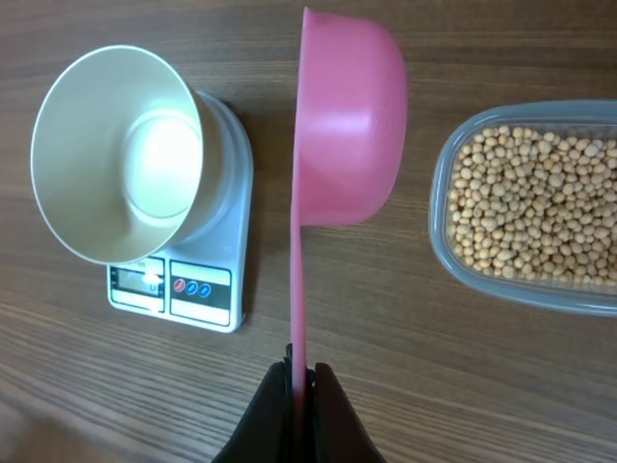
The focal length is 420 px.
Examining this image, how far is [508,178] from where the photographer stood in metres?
0.264

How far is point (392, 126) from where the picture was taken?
0.344 feet

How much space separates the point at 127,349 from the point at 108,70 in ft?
0.912

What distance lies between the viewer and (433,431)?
13.31 inches

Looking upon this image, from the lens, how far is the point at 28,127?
482mm

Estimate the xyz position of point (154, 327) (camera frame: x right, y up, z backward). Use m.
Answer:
(-0.158, -0.099, -0.425)

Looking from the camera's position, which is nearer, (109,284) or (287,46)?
(287,46)

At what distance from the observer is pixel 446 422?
335 millimetres

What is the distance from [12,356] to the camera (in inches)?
19.47

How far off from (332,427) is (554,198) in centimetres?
26.1

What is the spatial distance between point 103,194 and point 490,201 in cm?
32.4

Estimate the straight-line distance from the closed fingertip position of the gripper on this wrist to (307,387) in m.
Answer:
0.015

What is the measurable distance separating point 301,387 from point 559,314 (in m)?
0.298

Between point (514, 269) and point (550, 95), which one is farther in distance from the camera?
point (550, 95)

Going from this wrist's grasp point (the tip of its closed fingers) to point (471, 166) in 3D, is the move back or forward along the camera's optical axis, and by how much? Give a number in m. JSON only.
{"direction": "forward", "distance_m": 0.171}

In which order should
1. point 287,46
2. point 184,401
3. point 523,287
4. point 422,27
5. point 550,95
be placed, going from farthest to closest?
point 184,401
point 287,46
point 422,27
point 550,95
point 523,287

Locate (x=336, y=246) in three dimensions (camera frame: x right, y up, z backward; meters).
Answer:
(0.024, -0.013, -0.363)

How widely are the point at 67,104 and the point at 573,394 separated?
0.456m

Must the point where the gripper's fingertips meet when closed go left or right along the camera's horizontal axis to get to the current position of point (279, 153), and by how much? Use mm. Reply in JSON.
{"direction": "left", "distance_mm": 25}

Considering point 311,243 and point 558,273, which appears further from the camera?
point 311,243

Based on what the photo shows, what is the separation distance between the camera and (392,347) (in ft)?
1.142

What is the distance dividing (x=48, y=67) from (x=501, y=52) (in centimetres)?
47.6

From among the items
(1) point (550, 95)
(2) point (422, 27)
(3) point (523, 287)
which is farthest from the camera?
(2) point (422, 27)

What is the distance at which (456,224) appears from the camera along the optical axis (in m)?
0.267

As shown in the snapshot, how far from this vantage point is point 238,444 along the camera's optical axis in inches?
2.36

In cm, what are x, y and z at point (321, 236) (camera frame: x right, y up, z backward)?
(1.2, -0.4, -36.7)

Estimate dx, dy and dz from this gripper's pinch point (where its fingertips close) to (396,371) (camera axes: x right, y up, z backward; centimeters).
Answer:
(7.5, -8.1, -25.3)
